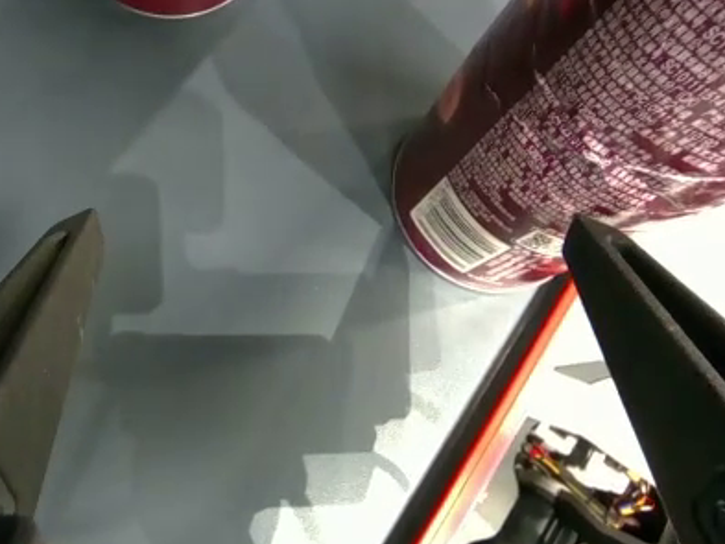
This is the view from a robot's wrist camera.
From the viewpoint, point <545, 332> is farther than point <19, 386> by approximately 12.6 centimetres.
The 3D distance between point <246, 452> and point <19, 386> comes to 10.6 centimetres.
In this image, the depth of point <194, 449> is roughly 17.6 centimetres.
